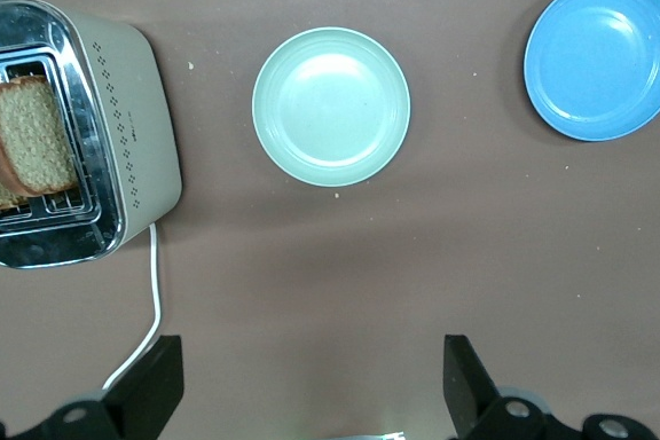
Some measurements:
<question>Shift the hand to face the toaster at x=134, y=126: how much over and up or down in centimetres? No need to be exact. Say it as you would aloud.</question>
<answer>left twenty-one centimetres, then up nine centimetres</answer>
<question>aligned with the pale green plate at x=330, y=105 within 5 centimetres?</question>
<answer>no</answer>
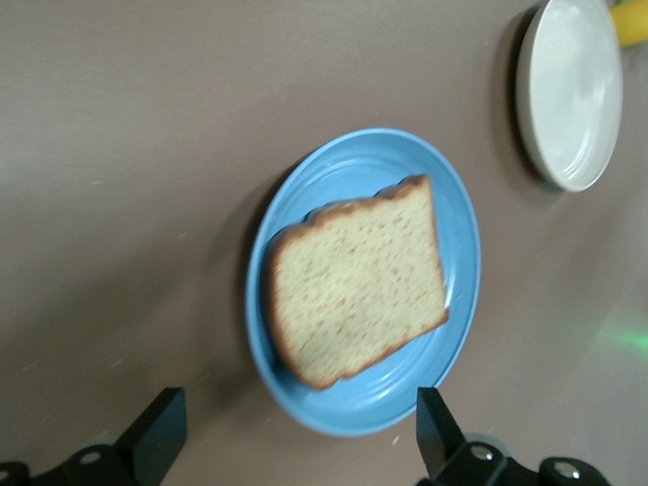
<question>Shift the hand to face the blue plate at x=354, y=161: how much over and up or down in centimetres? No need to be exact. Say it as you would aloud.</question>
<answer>right three centimetres, then up eleven centimetres</answer>
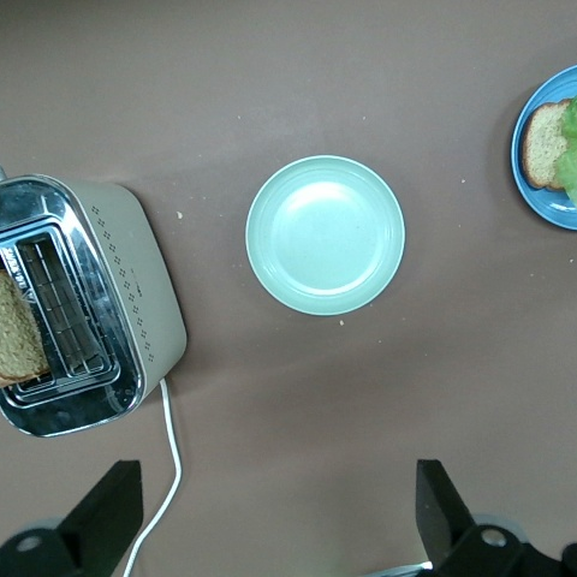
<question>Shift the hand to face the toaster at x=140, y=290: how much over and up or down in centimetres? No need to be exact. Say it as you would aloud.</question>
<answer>left seventeen centimetres, then up four centimetres</answer>
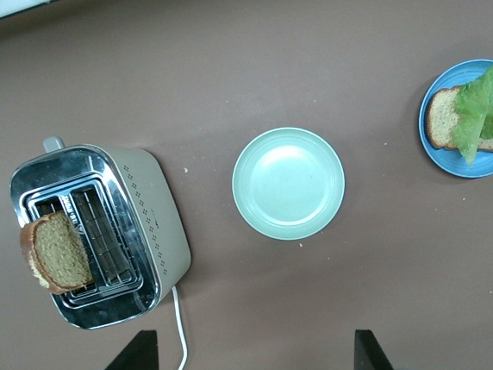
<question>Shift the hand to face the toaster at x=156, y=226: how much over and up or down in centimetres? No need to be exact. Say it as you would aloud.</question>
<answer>left seventeen centimetres, then up one centimetre</answer>
